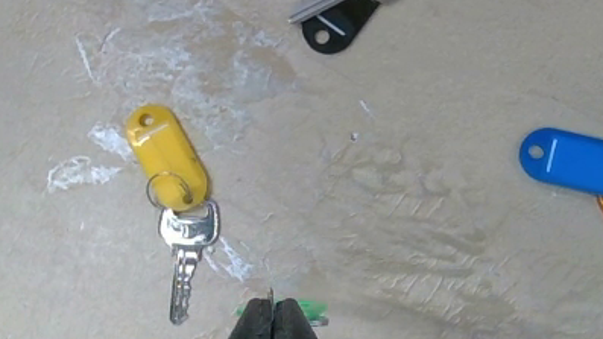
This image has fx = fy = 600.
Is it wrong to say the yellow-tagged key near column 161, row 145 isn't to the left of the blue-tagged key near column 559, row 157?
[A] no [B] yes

[B]

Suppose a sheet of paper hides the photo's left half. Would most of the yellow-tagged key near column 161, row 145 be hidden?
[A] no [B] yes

[B]

